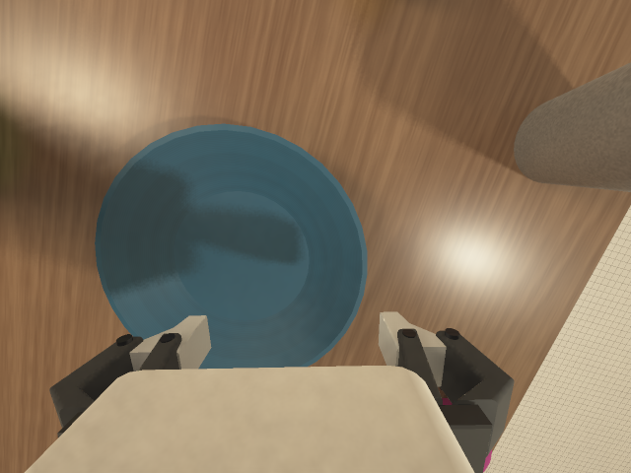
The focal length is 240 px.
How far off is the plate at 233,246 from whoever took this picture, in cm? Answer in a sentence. The plate at 233,246 appears at a camera distance of 16.0 centimeters.
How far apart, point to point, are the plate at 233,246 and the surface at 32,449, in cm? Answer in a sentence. distance from the plate at 233,246 to the surface at 32,449 is roughly 25.6 centimeters
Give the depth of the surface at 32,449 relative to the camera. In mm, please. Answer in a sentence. The distance between the lens and the surface at 32,449 is 203 millimeters.
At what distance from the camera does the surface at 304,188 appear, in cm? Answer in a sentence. The range from the camera to the surface at 304,188 is 14.1 centimeters.
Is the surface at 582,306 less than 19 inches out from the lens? nope
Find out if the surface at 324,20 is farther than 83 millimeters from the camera yep
